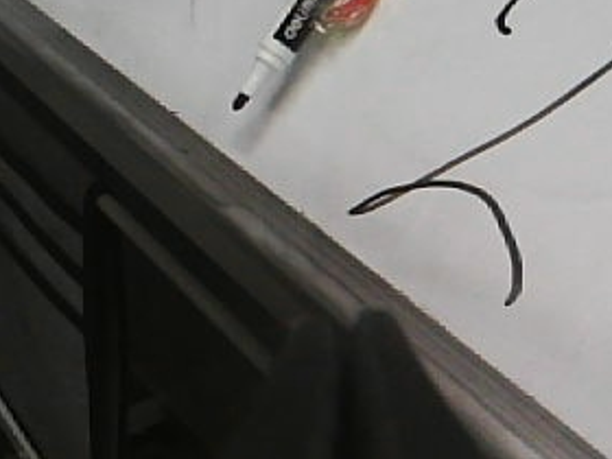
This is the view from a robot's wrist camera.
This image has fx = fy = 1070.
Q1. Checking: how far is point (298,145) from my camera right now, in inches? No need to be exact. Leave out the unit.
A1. 16

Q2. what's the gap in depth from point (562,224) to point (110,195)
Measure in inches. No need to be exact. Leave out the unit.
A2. 11

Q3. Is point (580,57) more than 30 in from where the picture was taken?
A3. No.

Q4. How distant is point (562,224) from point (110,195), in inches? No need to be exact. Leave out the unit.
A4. 13

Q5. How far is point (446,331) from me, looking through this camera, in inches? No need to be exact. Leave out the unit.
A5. 13

